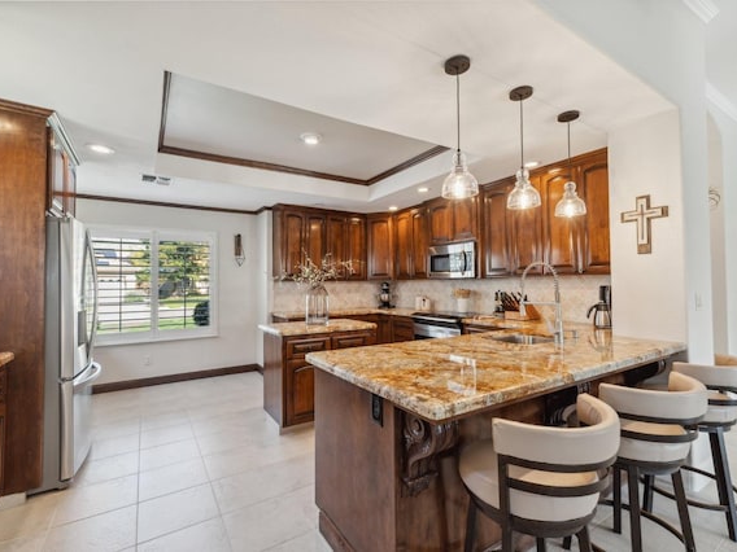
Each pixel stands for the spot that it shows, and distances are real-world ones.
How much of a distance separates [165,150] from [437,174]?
279 cm

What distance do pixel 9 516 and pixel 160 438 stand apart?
109cm

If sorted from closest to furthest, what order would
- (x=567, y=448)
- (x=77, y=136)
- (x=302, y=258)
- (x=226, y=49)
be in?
(x=567, y=448)
(x=226, y=49)
(x=77, y=136)
(x=302, y=258)

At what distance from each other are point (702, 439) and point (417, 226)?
3.58m

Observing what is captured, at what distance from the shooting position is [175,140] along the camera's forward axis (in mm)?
3446

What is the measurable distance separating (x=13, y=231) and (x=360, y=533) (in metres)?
2.65

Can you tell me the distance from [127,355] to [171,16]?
177 inches

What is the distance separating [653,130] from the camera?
239cm

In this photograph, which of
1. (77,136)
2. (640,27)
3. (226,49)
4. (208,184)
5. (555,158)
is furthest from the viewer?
(208,184)

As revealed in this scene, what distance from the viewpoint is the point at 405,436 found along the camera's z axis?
1.42 m

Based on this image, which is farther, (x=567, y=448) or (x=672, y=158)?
(x=672, y=158)

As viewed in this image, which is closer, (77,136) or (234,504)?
(234,504)

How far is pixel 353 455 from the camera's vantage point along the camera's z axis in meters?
1.67

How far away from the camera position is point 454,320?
4102mm

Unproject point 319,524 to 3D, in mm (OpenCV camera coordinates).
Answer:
(-267, 1363, 1962)

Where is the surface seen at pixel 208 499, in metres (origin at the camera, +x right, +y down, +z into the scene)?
(-1.01, 1.42, 2.26)

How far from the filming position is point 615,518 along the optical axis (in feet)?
6.27

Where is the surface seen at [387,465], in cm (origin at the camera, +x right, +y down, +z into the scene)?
(8, 77, 145)

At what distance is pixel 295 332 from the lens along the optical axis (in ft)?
10.6

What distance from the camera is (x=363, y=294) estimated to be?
19.5 ft

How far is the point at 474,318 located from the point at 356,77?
2929mm

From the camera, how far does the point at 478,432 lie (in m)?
1.69

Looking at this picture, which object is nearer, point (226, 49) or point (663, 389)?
point (226, 49)
